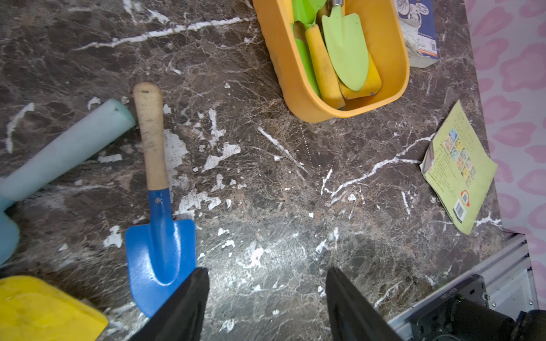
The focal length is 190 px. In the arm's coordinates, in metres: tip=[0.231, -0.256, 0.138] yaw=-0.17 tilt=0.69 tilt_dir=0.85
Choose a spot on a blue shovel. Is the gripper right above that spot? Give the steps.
Blue shovel: at (156, 207)
Spot straight below the gripper: (221, 230)
Offset right in the image ~ -0.062 m
Offset up in the image ~ 0.027 m
Image right, in the arm's axes = (cos(yaw), sin(yaw)) = (cos(-0.17), sin(-0.17)) = (0.986, -0.169)
Image up, in the arm's axes = (-sin(yaw), cos(yaw)) = (0.169, 0.986)
Move = offset right * image right + offset up * image up = -0.062 * (0.986, -0.169) + 0.027 * (0.169, 0.986) = (-0.057, 0.037) m
Goal = tip + move = (0.231, -0.256) + (-0.057, 0.037) = (0.174, -0.219) m
Distance to move = sqrt((-0.057)**2 + 0.037**2) = 0.068 m
Lined up (within 0.02 m)? 0.068 >= 0.02, so no
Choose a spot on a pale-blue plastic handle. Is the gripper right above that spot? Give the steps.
Pale-blue plastic handle: at (68, 151)
Spot straight below the gripper: (221, 230)
Offset right in the image ~ -0.125 m
Offset up in the image ~ 0.071 m
Image right, in the arm's axes = (cos(yaw), sin(yaw)) = (cos(-0.17), sin(-0.17)) = (0.986, -0.169)
Image up, in the arm's axes = (-sin(yaw), cos(yaw)) = (0.169, 0.986)
Move = offset right * image right + offset up * image up = -0.125 * (0.986, -0.169) + 0.071 * (0.169, 0.986) = (-0.111, 0.091) m
Goal = tip + move = (0.231, -0.256) + (-0.111, 0.091) = (0.120, -0.165) m
Distance to move = sqrt((-0.111)**2 + 0.091**2) = 0.144 m
Lined up (within 0.02 m)? 0.144 >= 0.02, so no
